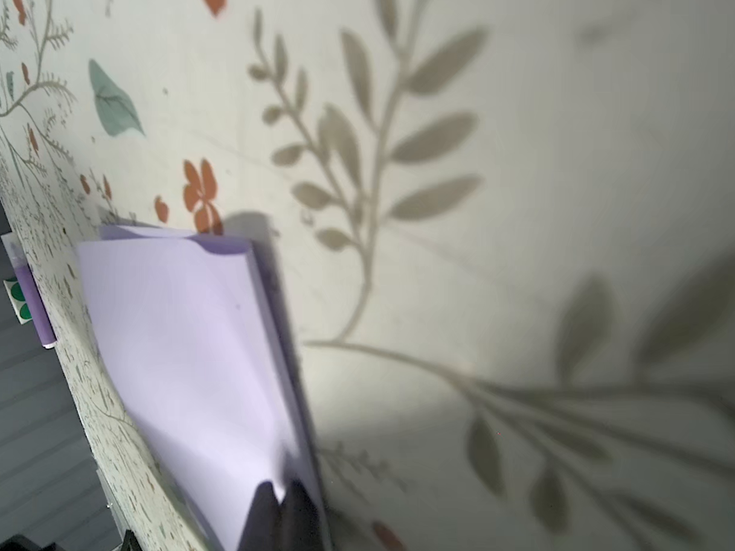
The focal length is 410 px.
Operator: Give the depth of point 205,307 relative to the camera.
Robot: About 3.3 in
Operator: how far is it point 51,9 to point 205,307
Robot: About 3.8 in
Operator: Tell me the distance from the viewpoint to point 223,476.
Robot: About 4.5 in
Operator: Which of point 23,333 or point 51,9 is the shorter distance from the camera?
Robot: Point 51,9
